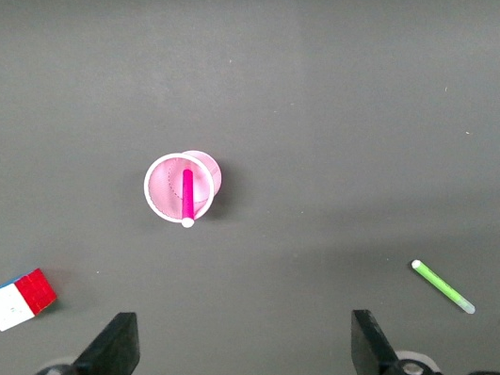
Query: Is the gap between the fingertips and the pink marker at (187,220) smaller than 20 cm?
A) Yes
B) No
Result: B) No
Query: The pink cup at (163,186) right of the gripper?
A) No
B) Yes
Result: A) No
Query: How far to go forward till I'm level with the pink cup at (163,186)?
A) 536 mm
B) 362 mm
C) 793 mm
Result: B) 362 mm
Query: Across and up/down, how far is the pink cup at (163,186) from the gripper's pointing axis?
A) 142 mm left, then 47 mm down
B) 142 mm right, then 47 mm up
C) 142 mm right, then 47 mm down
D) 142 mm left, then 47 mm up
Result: D) 142 mm left, then 47 mm up
